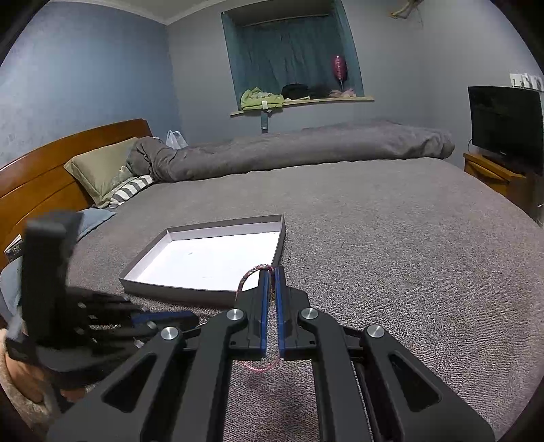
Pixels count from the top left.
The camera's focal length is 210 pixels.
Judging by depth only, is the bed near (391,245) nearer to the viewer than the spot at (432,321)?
no
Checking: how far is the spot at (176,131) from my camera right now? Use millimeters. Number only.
1958
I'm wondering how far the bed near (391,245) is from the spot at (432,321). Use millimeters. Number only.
154
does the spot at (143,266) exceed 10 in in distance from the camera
yes
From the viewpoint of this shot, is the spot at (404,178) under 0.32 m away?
no
